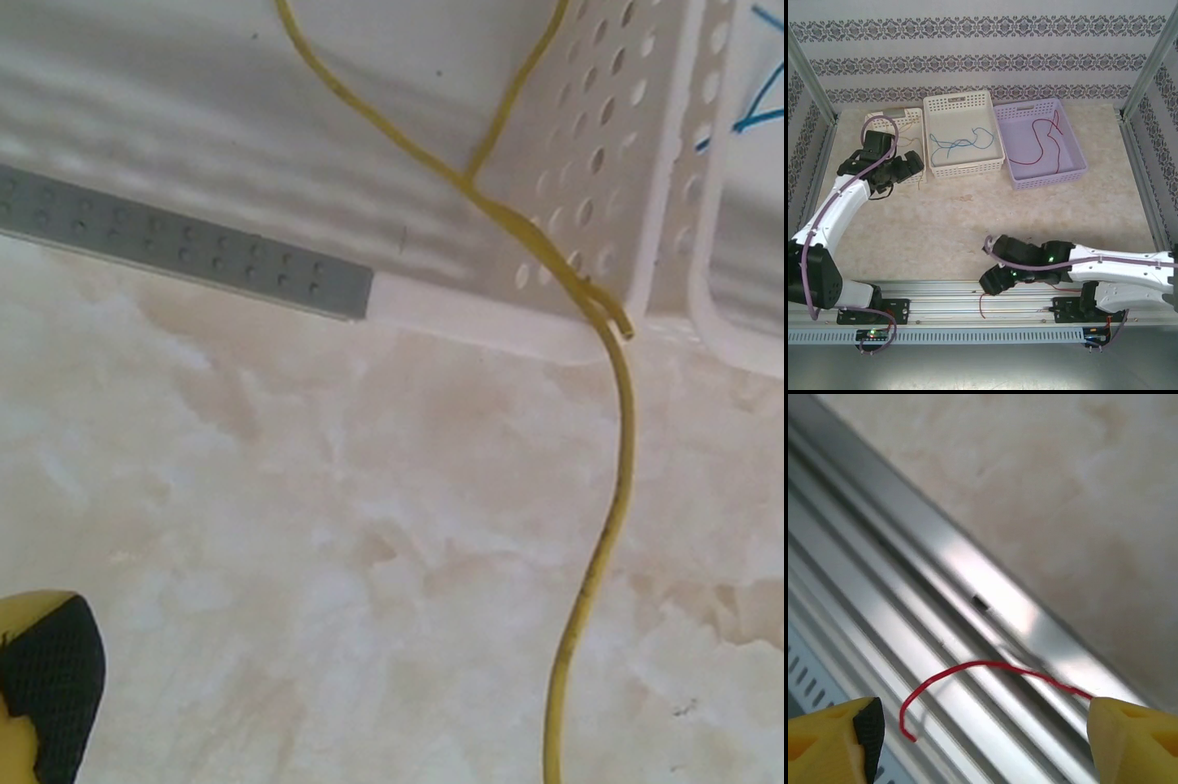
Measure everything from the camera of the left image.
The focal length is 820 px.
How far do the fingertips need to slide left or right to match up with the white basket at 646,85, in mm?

Should be 38 mm to the right.

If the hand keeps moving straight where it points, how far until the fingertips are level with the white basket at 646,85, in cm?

The white basket at 646,85: 15.6 cm.

